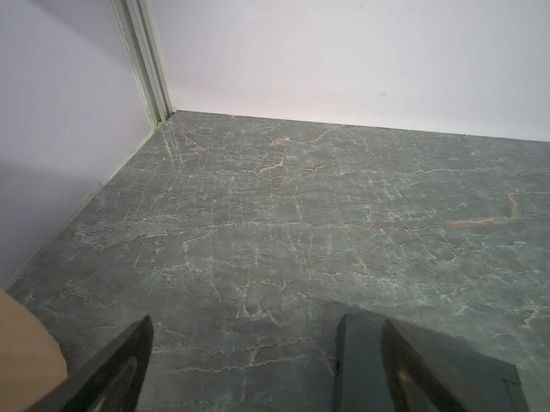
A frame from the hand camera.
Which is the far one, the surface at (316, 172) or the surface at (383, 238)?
surface at (316, 172)
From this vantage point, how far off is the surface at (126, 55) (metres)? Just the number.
0.348
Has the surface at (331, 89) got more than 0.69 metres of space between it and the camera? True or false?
False.
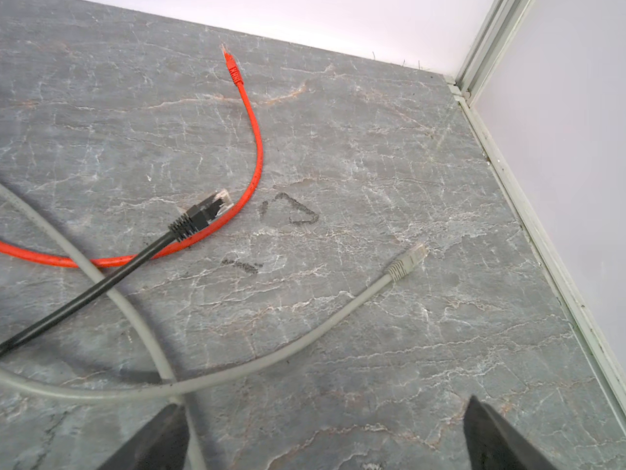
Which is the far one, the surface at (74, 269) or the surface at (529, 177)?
surface at (529, 177)
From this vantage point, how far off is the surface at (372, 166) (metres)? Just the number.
0.332
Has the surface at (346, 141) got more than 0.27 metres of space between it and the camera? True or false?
True.
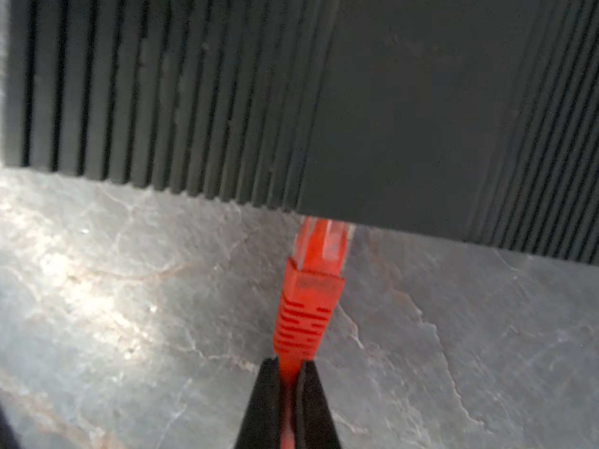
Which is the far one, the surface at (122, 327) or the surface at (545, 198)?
surface at (122, 327)
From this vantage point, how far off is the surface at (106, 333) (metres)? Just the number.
0.091
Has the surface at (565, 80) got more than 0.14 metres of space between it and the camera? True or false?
False.
